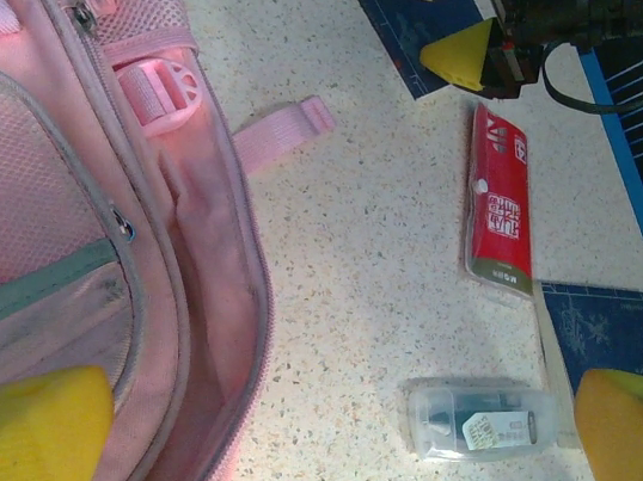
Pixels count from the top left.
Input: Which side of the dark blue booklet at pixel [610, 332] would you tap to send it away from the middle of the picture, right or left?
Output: left
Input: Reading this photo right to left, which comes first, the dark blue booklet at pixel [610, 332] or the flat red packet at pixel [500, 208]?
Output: the dark blue booklet
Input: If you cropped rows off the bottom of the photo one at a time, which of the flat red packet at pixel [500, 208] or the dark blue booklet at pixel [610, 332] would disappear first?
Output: the dark blue booklet
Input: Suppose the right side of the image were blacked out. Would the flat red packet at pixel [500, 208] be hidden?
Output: yes
